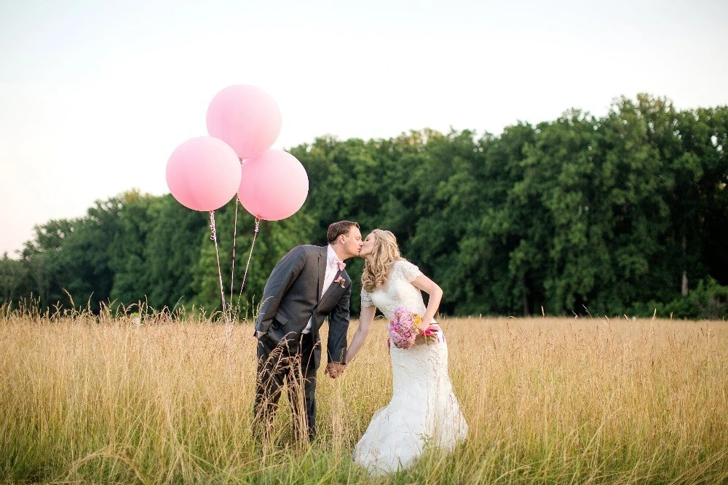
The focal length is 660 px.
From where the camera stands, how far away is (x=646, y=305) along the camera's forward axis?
26.5m

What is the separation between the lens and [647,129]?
29.3 m

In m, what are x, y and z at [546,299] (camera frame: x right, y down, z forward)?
(8.03, 2.52, 28.95)

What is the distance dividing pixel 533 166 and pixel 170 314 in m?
25.1

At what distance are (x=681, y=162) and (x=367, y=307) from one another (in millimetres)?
25606

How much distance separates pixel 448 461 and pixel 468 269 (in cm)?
2573

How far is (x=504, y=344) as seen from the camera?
7141 mm

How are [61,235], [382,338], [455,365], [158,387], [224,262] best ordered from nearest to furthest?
[158,387]
[455,365]
[382,338]
[224,262]
[61,235]

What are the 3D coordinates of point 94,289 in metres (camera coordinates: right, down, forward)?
(-19.64, 3.42, 47.91)

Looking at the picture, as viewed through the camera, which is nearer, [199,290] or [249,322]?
[249,322]

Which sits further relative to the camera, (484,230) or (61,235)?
(61,235)

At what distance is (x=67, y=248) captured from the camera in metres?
48.0

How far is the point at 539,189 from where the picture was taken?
28.2 meters

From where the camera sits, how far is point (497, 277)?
99.7 ft

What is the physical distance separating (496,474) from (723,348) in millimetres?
5266

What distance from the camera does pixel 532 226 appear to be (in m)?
29.6

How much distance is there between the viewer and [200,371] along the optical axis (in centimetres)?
550

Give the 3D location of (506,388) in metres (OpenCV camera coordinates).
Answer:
(1.23, 1.26, 5.68)

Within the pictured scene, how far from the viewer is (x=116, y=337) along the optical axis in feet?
20.4

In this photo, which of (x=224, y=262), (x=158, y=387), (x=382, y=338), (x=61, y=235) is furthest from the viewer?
(x=61, y=235)

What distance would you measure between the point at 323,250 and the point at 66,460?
97.7 inches

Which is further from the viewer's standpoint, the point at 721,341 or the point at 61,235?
the point at 61,235

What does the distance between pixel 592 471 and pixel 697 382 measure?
7.09 ft
